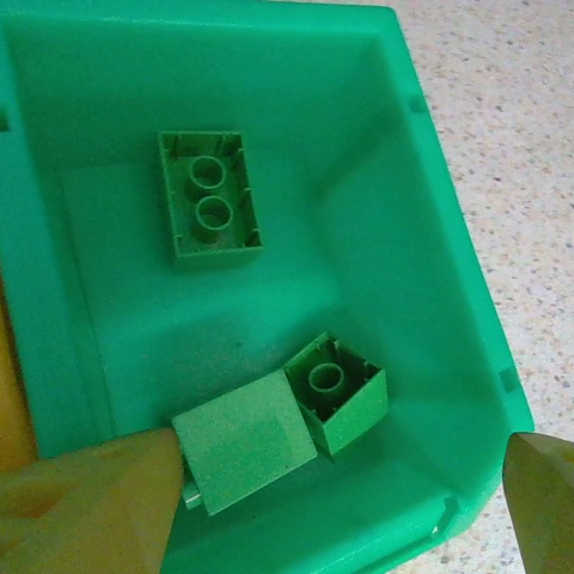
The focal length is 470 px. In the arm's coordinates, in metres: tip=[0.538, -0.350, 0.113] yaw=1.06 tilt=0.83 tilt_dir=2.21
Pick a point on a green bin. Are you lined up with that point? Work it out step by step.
Green bin: at (405, 240)
Where the gripper would land if lowered straight down: (261, 439)
Error right in the image ≈ 0.041 m
Error up in the image ≈ 0.066 m
Image right, in the arm's axes = (cos(yaw), sin(yaw)) = (cos(1.06), sin(1.06)) = (0.489, 0.872)
Image up, in the arm's axes = (-sin(yaw), cos(yaw)) = (-0.872, 0.489)
Move = error right × image right + error up × image up = 0.041 × (0.489, 0.872) + 0.066 × (-0.872, 0.489) = (-0.038, 0.068) m
Target = tip + move = (0.538, -0.350) + (-0.038, 0.068) = (0.500, -0.282) m
Length of the move = √((-0.038)² + 0.068²) = 0.078 m
Lined up (within 0.02 m)? 0.078 ≥ 0.02, so no
